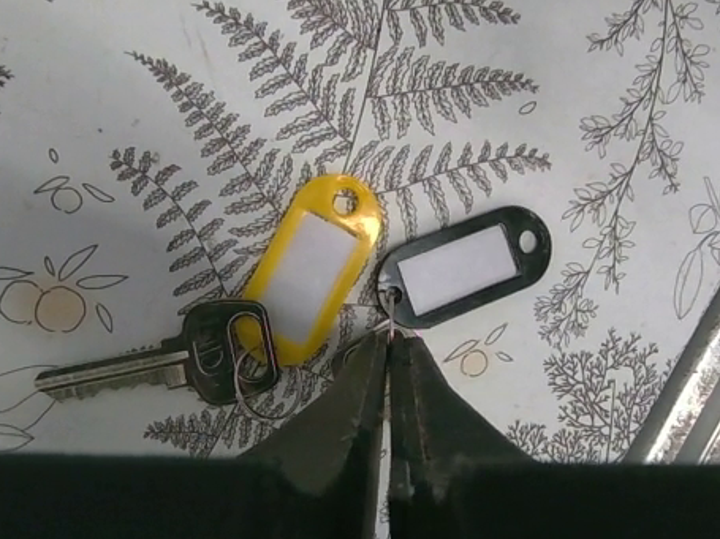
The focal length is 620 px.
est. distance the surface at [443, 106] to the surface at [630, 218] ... 6.1 centimetres.
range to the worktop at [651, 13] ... 16.0 centimetres.
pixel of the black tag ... [464, 266]
